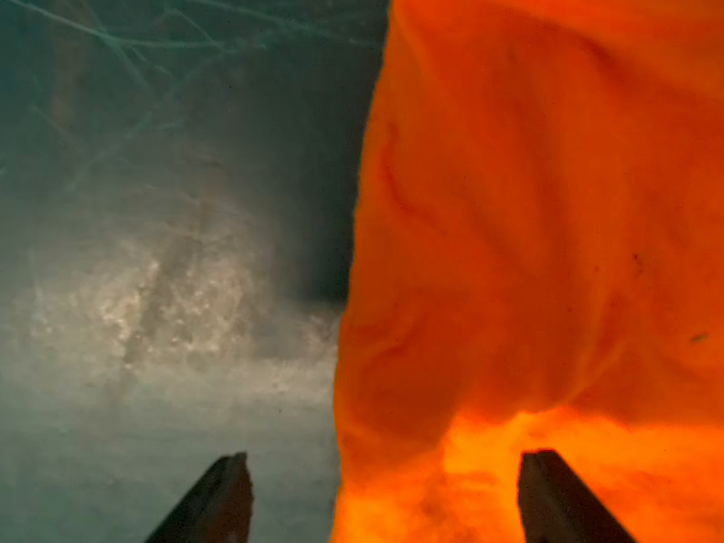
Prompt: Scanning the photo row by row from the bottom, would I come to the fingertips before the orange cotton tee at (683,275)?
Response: yes

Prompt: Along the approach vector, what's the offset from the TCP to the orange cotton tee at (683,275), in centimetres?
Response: approx. 3.0cm

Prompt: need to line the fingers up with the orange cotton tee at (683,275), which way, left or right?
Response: right

